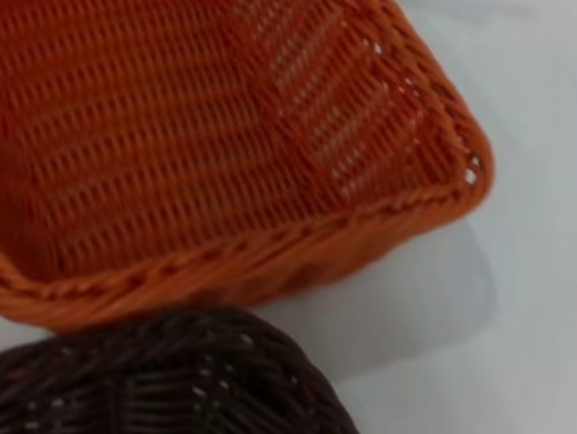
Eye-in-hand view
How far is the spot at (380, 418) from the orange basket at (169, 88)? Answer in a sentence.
The Euclidean distance from the spot at (380, 418) to the orange basket at (169, 88) measures 18.9 centimeters.

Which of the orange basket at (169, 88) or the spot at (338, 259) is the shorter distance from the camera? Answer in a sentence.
Of the orange basket at (169, 88) and the spot at (338, 259), nearest the camera position is the spot at (338, 259).

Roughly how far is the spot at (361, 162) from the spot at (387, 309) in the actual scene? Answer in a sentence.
The Euclidean distance from the spot at (361, 162) to the spot at (387, 309) measures 6.8 centimeters.

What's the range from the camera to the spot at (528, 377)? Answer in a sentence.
The z-distance from the camera to the spot at (528, 377) is 36.3 centimeters.

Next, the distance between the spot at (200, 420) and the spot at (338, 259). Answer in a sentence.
The spot at (200, 420) and the spot at (338, 259) sit about 7.6 centimeters from each other.

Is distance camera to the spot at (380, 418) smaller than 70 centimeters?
yep

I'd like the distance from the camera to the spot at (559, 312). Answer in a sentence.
The distance between the camera and the spot at (559, 312) comes out to 38.5 centimeters.

